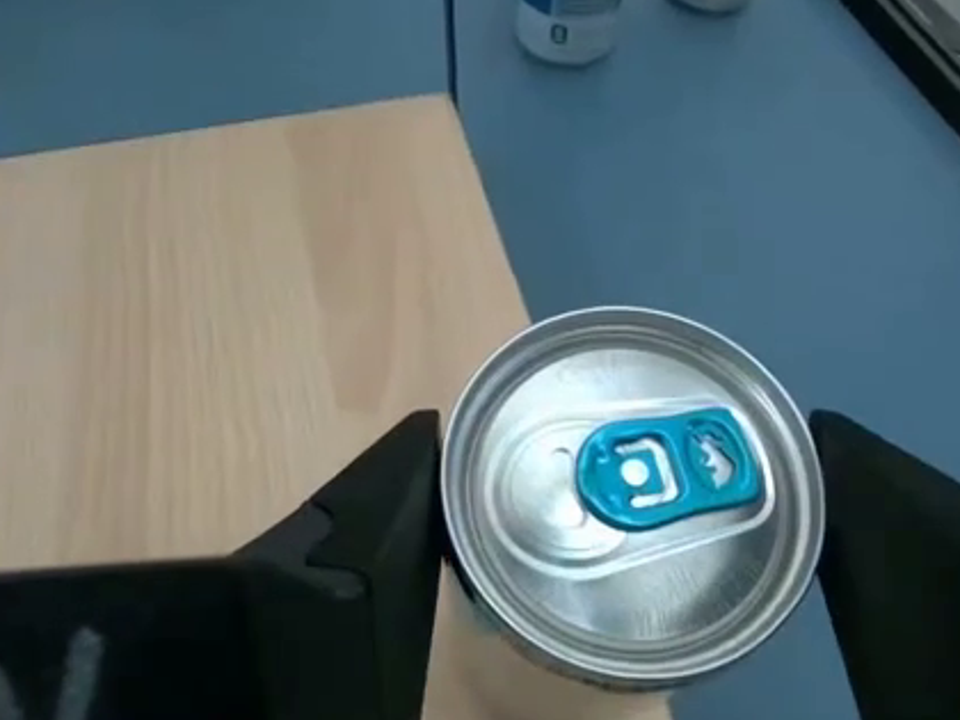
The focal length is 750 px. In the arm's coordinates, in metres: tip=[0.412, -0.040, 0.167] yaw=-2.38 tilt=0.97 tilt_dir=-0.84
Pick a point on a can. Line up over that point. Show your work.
Can: at (629, 508)
Where the gripper would land: (638, 451)
Offset right in the picture ≈ -0.003 m
Offset up in the picture ≈ -0.013 m
Picture right, in the arm's axes = (cos(yaw), sin(yaw)) = (cos(-2.38), sin(-2.38)) = (-0.724, -0.690)
Picture up, in the arm's axes = (-sin(yaw), cos(yaw)) = (0.690, -0.724)
Move = offset right × picture right + offset up × picture up = -0.003 × (-0.724, -0.690) + (-0.013) × (0.690, -0.724) = (-0.007, 0.011) m
Target = tip + move = (0.412, -0.040) + (-0.007, 0.011) = (0.405, -0.029) m
Distance to move = √((-0.007)² + 0.011²) = 0.013 m
Lined up before moving (within 0.02 m)? 0.013 < 0.02, so yes
